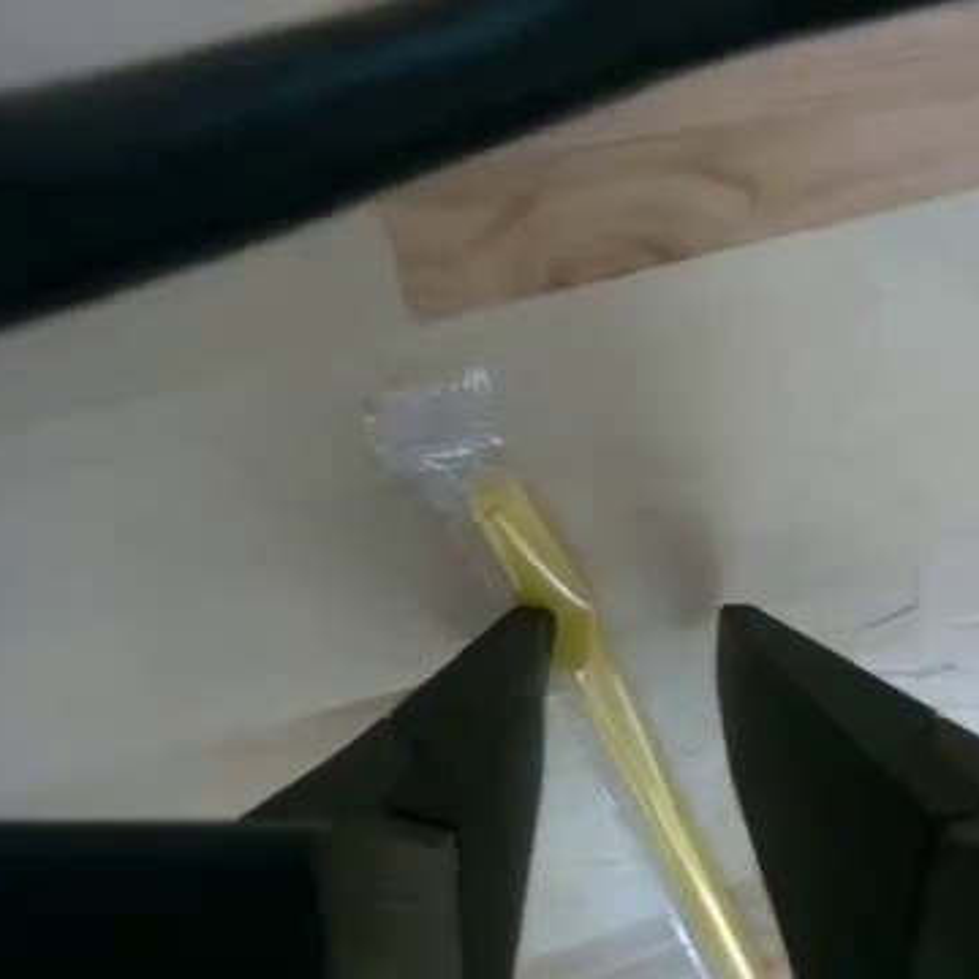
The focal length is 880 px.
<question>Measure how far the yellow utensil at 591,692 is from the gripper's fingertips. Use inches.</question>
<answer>0.3 inches</answer>
